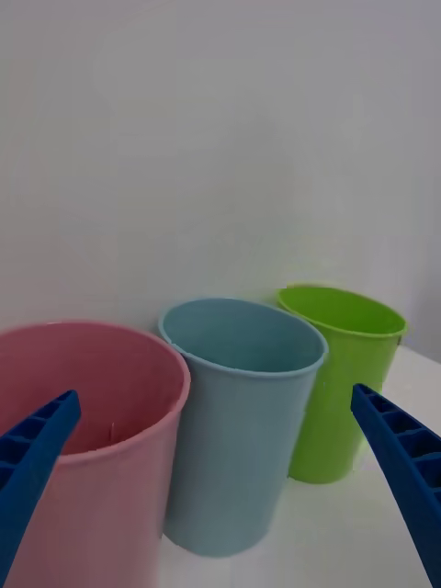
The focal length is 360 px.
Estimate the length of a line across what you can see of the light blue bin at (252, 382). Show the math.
True size ≈ 26.2 cm
Edge pixels: (242, 300), (248, 546)
Apparent size = sqrt((248 - 242)^2 + (546 - 300)^2) = 246 px
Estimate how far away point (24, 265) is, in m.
0.300
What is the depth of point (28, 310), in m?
0.316
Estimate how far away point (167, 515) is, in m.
0.366
